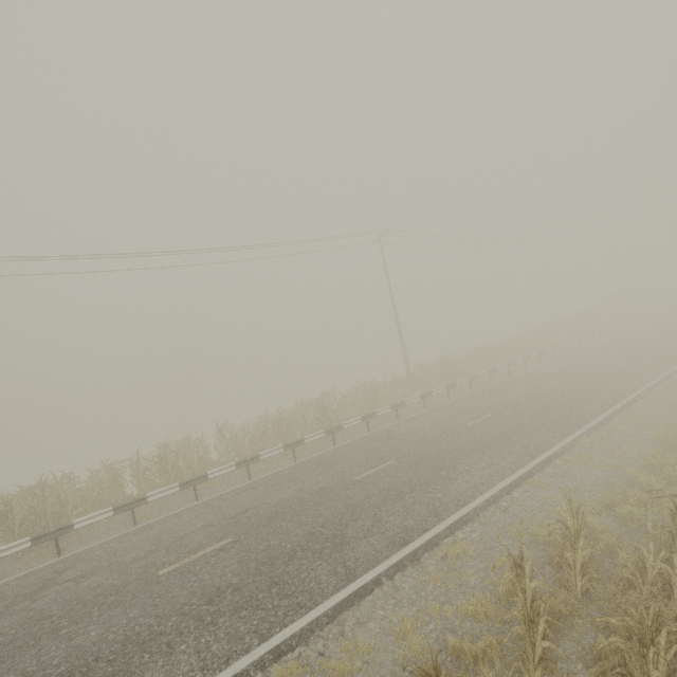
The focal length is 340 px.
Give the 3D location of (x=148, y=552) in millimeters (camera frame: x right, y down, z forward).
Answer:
(-5154, 5814, 9188)

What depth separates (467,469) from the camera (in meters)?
10.6

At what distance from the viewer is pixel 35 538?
9.95m

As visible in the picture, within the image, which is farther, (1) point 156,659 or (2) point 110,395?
(2) point 110,395

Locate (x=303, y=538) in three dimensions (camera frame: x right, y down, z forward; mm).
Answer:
(-892, 5047, 8523)

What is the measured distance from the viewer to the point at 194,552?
28.8 ft

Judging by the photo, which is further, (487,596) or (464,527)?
(464,527)

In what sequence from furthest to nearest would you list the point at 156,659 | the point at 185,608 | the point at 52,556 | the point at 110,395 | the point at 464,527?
the point at 110,395
the point at 52,556
the point at 464,527
the point at 185,608
the point at 156,659

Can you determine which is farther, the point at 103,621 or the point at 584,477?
the point at 584,477

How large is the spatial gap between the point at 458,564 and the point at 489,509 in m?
2.14

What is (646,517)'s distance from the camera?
7.43m

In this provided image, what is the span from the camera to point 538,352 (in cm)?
2441

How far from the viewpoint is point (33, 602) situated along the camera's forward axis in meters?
8.00

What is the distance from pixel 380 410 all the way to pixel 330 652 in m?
11.4

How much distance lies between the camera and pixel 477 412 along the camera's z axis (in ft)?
52.0

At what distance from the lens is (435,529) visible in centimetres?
810

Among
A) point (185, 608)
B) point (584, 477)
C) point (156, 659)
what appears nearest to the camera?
point (156, 659)
